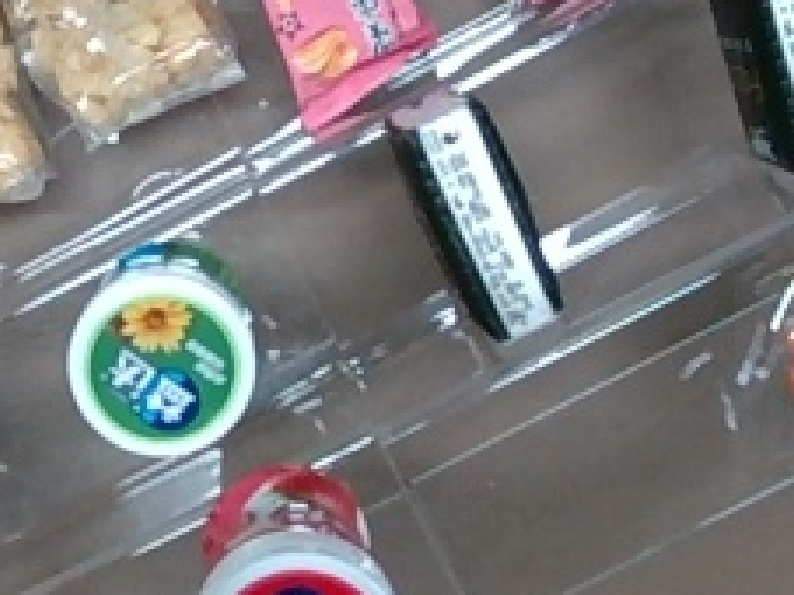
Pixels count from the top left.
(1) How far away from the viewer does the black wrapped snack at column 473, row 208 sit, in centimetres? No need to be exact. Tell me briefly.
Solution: Roughly 41 centimetres from the viewpoint.
